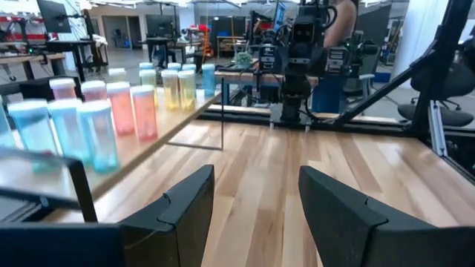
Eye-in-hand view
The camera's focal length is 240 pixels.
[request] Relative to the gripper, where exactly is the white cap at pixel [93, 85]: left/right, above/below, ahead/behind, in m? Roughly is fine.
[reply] Measured from the fingertips in the gripper frame, the white cap at pixel [93, 85] lies 0.19 metres to the left, 0.01 metres up and 0.20 metres forward.
